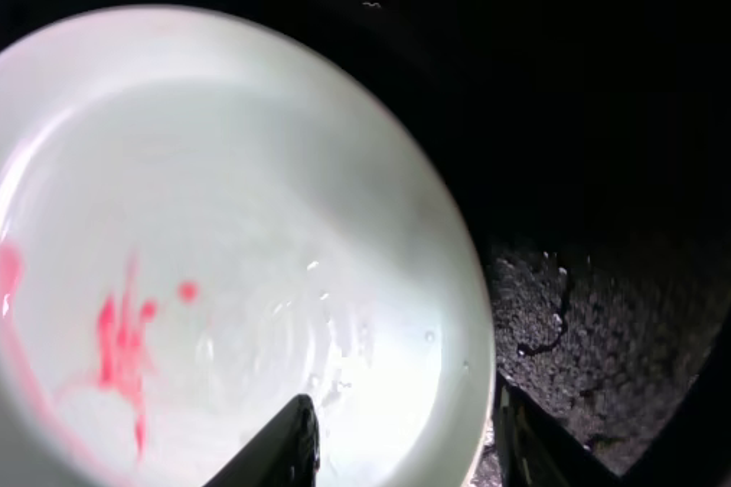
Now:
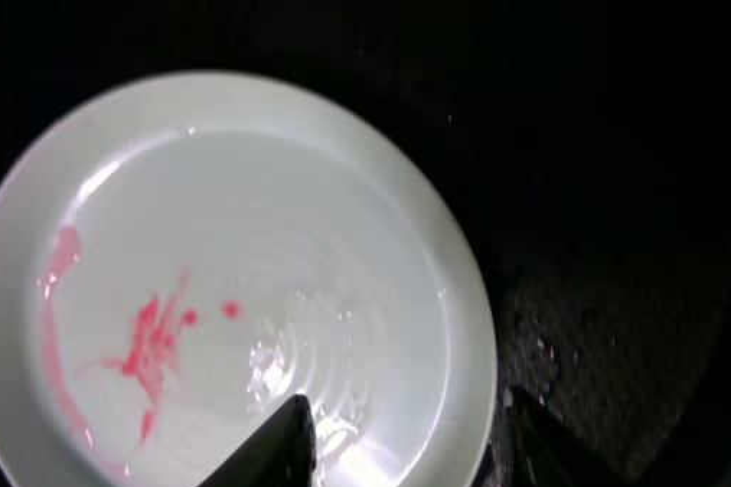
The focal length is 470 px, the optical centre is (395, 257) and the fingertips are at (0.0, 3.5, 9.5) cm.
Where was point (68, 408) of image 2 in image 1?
[61, 434]
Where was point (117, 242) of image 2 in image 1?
[57, 245]
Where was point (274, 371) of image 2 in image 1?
[249, 349]
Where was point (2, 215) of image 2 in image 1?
out of view
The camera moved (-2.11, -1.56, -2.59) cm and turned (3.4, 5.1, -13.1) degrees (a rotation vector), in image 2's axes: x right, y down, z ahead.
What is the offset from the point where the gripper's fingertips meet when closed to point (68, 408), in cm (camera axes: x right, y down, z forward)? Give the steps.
In image 1: (61, 434)
Lens distortion: small
With the camera's turn undone = (61, 434) rotated by (-3.4, -5.1, 13.1) degrees = (-53, 387)
Parallax in x = -53 − 68 = -121 px
Pixels from centre = -53 − 395 = -448 px
Depth = (focal length × move right − pixels from centre × move ahead) ÷ parallax = (470 × (-2.11) − (-448) × (-2.59)) ÷ (-121) = (-991.7 − 1160.32) ÷ (-121) = -2152.02 ÷ (-121) = 17.8 cm
Right of the camera ≈ -12.6 cm
Down from the camera ≈ 5.8 cm
From the fingertips = (right, down, depth) − fingertips = (-12.6, 5.8, 17.8) − (0.0, 3.5, 9.5) = (-12.6, 2.3, 8.3) cm
Is that point where the fingertips would close? no
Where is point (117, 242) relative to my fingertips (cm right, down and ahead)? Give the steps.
In image 1: (57, 245)
Lens distortion: small
With the camera's turn undone = (57, 245) rotated by (-3.4, -5.1, 13.1) degrees = (1, 186)
Parallax in x = 1 − 117 = -116 px
Pixels from centre = 1 − 395 = -394 px
Depth = (focal length × move right − pixels from centre × move ahead) ÷ parallax = (470 × (-2.11) − (-394) × (-2.59)) ÷ (-116) = (-991.7 − 1020.46) ÷ (-116) = -2012.16 ÷ (-116) = 17.3 cm
Right of the camera = (x − centre x) × depth ÷ focal length = (117 − 395) × 17.3 ÷ 470 = -10.2 cm
Down from the camera = (y − centre y) × depth ÷ focal length = (242 − 257) × 17.3 ÷ 470 = -0.6 cm
From the fingertips = (right, down, depth) − fingertips = (-10.2, -0.6, 17.3) − (0.0, 3.5, 9.5) = (-10.2, -4.1, 7.8) cm
Is that point where the fingertips would close? no
